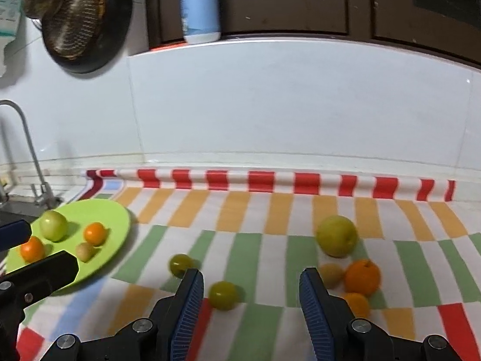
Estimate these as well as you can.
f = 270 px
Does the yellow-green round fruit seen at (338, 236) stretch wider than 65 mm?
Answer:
Nope
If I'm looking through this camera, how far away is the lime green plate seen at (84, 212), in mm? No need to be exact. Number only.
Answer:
400
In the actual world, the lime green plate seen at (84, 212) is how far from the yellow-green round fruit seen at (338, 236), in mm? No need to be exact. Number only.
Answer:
402
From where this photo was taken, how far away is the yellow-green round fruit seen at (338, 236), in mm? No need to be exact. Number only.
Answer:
292
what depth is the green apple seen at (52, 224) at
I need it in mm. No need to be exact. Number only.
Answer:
322
